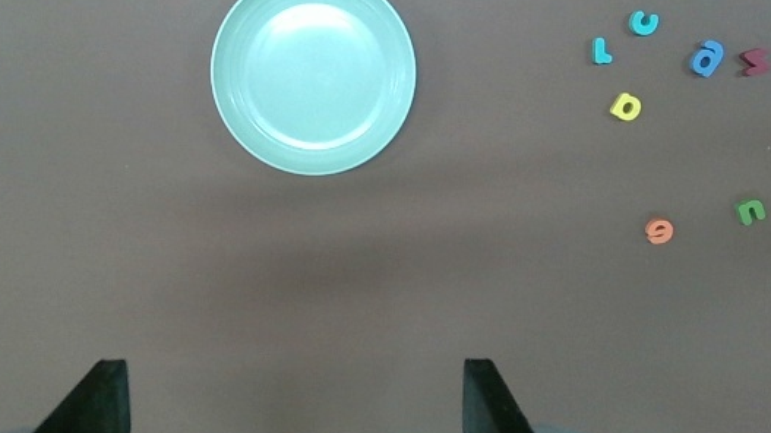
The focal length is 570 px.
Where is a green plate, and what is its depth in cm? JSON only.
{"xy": [315, 69], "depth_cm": 56.2}
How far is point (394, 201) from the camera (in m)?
0.59
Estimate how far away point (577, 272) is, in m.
0.60
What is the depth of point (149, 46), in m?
0.57
